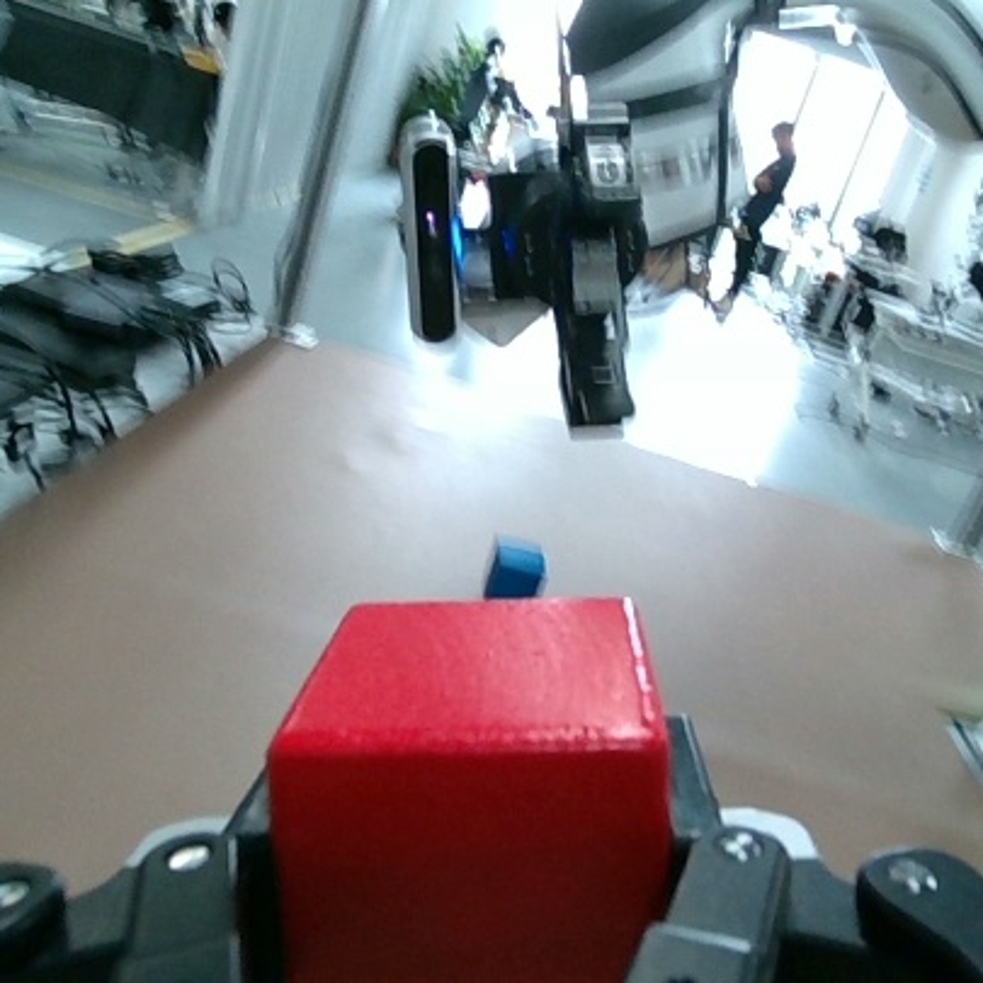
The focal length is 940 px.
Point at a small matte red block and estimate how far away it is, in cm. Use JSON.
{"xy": [472, 751], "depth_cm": 11.6}
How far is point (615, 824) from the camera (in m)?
0.116
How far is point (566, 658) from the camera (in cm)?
13.9
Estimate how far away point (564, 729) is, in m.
0.119
